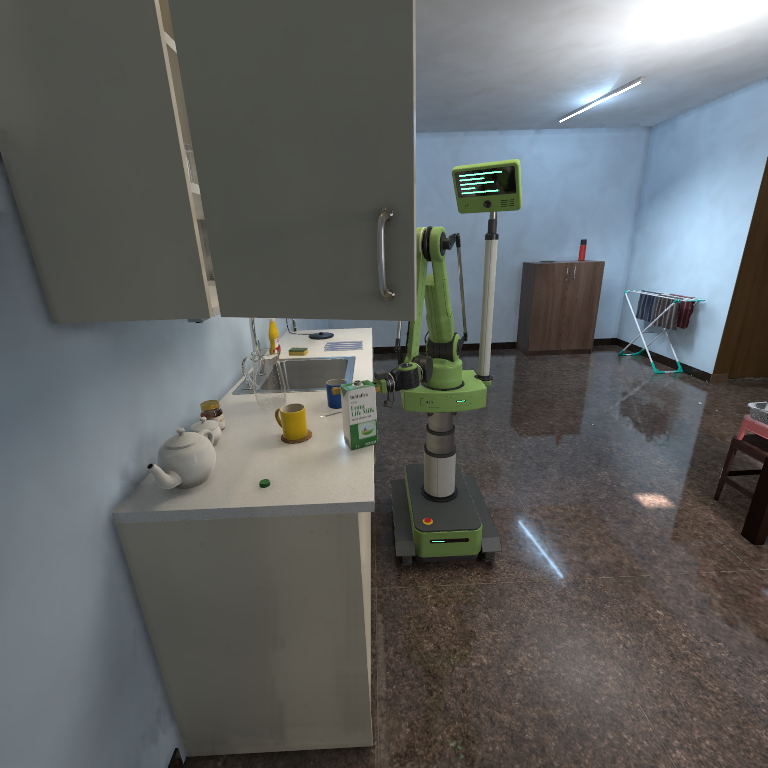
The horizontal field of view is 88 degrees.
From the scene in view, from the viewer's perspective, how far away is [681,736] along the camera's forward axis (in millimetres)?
1252

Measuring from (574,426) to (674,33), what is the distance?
2794 mm

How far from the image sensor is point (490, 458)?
288.5 centimetres

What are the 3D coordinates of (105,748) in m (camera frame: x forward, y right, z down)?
(0.892, -0.624, 0.817)

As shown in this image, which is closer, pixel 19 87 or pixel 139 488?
pixel 19 87

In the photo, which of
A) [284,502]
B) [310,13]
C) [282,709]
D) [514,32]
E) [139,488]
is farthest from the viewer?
[514,32]

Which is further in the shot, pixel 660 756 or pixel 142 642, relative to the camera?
pixel 660 756

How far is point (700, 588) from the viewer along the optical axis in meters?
1.77

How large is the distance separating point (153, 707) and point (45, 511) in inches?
28.02

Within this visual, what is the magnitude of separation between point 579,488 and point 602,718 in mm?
1378

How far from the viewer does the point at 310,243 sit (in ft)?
2.29

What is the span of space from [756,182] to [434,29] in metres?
3.26

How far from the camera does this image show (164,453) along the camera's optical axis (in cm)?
98.8

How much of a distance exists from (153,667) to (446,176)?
5.36 metres

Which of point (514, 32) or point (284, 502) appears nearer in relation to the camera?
point (284, 502)

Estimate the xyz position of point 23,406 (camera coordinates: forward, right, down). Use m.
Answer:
(0.720, -0.652, 0.041)

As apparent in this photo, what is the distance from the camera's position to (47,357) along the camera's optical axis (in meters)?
0.78

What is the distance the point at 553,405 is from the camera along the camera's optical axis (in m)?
3.76

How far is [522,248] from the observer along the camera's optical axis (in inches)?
209.36

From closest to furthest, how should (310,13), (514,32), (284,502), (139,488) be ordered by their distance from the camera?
(310,13), (284,502), (139,488), (514,32)

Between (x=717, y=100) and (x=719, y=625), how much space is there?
4.88 metres

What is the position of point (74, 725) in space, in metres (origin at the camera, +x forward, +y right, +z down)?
(0.807, -0.627, 0.692)

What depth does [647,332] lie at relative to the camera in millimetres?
4751
